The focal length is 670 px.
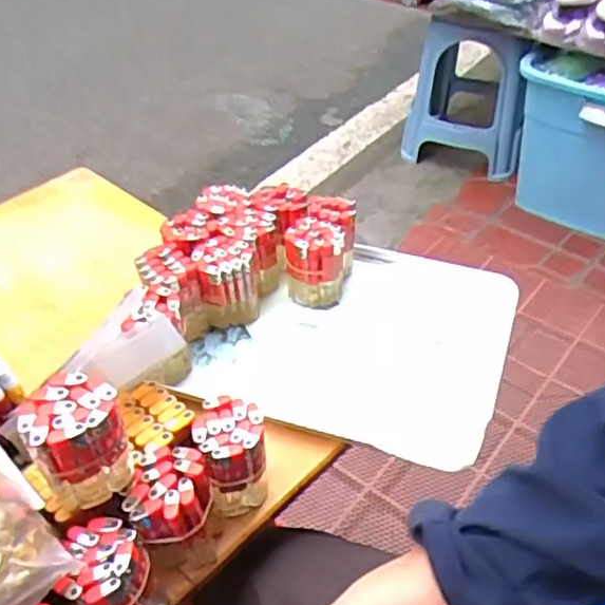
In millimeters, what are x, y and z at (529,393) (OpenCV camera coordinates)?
(449, 179, 1294)

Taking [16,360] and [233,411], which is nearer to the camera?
[233,411]

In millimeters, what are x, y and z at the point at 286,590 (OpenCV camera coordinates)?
(-12, 224, 508)

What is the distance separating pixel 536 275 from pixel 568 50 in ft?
1.64

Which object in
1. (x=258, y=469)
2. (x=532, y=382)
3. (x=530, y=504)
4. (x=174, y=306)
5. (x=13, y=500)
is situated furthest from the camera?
(x=532, y=382)

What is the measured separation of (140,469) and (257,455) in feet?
0.28

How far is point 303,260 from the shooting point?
665 mm

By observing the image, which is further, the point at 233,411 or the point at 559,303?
the point at 559,303

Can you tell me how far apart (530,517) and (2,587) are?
11.66 inches

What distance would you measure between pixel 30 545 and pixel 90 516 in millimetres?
59

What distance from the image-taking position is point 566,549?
12.61 inches

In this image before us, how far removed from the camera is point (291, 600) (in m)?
0.50

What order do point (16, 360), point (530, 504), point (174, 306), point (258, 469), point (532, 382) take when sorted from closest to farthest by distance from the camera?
point (530, 504)
point (258, 469)
point (174, 306)
point (16, 360)
point (532, 382)

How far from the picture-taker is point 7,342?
684 millimetres

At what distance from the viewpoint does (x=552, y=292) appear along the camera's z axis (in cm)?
151.2

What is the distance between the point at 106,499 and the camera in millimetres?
459

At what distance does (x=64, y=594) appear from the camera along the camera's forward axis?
1.362ft

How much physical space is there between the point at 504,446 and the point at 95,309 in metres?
0.82

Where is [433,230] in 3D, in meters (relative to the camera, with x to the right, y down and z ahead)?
(0.328, -0.179, 1.670)

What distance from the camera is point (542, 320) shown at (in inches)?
56.60

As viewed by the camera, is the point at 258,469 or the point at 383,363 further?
the point at 383,363

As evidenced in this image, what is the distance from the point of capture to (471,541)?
352 millimetres

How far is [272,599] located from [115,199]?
1.791 feet
